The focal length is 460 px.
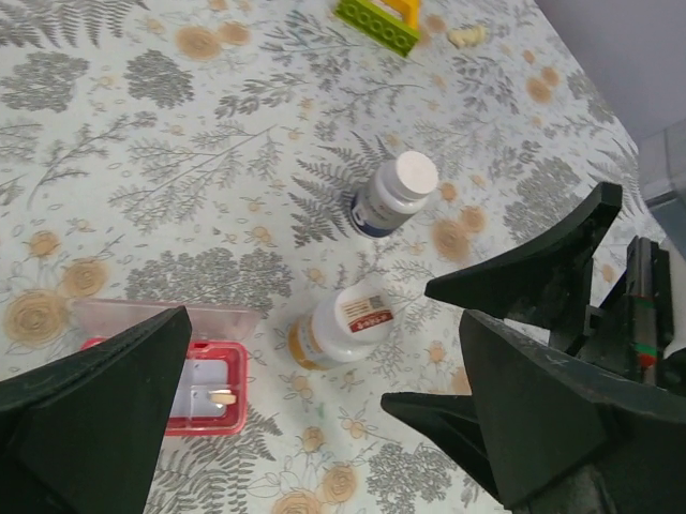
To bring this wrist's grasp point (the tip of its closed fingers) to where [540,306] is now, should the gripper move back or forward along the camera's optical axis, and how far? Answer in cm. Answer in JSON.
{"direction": "forward", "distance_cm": 12.4}

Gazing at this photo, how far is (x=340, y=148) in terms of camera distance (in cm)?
46.1

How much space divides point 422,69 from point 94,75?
0.349 m

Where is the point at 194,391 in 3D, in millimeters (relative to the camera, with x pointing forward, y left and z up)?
(335, 110, -99)

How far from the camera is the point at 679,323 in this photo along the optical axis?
17.1 centimetres

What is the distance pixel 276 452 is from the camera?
34.6cm

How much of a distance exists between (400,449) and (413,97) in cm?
36.8

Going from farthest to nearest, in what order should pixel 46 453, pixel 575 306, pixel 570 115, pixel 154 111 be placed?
pixel 570 115 > pixel 154 111 > pixel 575 306 > pixel 46 453

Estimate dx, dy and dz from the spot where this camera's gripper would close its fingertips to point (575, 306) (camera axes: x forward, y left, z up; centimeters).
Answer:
(10.0, -13.1, -0.6)

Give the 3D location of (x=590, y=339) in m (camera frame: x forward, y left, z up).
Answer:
(0.214, -0.113, -0.038)

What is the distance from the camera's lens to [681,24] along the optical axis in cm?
59.0

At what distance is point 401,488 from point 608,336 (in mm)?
248

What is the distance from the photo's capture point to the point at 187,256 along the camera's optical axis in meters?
0.370

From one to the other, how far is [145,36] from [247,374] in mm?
323

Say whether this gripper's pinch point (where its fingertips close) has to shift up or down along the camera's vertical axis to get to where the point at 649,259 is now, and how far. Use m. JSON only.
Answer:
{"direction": "up", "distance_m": 0.019}

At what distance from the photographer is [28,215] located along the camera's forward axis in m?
0.336

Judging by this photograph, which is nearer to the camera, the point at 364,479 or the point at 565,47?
the point at 364,479

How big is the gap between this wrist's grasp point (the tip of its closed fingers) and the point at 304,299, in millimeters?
249

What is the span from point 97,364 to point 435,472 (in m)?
0.360

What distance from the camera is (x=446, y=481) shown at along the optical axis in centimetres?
38.9

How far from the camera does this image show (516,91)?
0.593 m

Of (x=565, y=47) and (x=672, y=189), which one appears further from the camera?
(x=565, y=47)

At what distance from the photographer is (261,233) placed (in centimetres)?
40.0

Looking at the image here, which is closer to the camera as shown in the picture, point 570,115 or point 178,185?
point 178,185

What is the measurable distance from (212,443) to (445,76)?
46.9cm

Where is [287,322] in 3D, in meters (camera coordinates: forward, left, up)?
(0.383, 0.046, -0.055)

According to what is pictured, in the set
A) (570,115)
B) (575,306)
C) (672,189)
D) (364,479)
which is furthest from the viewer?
(570,115)
